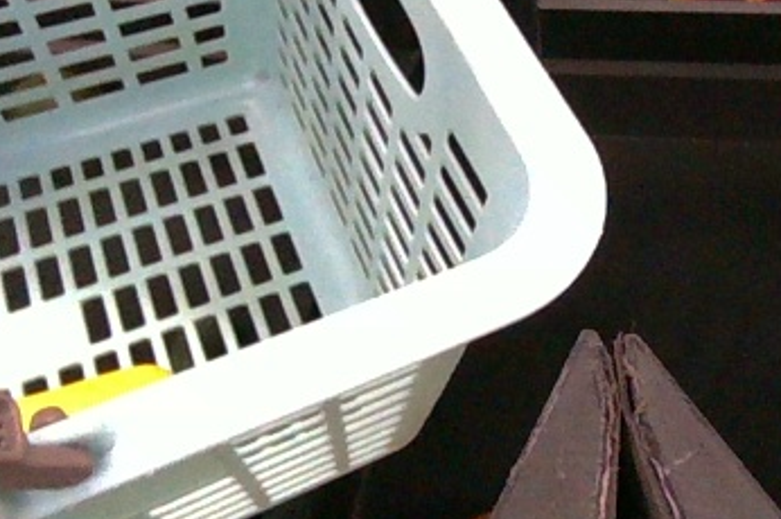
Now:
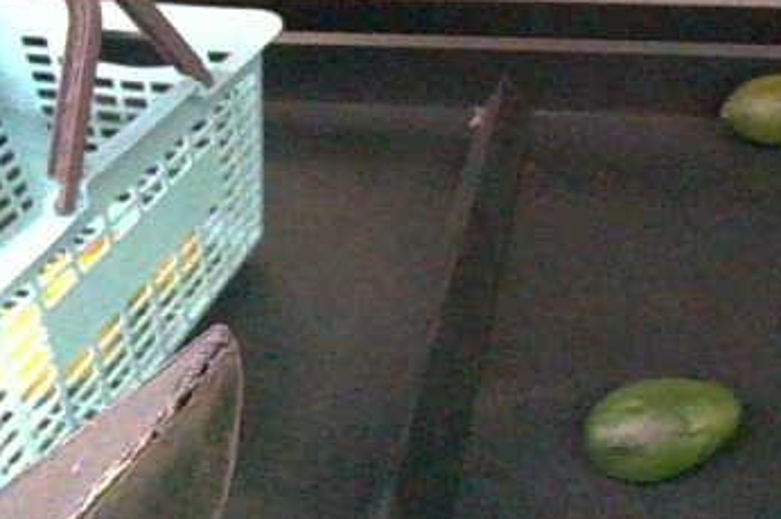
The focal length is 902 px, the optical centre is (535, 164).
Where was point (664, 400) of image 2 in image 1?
hidden
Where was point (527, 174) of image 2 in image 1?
hidden
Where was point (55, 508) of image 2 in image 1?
on the gripper
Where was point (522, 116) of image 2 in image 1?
hidden
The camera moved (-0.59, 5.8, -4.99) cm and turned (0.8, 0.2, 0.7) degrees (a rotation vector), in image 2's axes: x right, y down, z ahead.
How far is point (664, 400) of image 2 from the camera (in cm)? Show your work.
Match in image 1: hidden, so can't triangulate
Depth by eye ~ 55.5 cm
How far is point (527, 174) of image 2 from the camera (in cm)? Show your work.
Match in image 1: hidden, so can't triangulate
Depth by eye ~ 83.2 cm
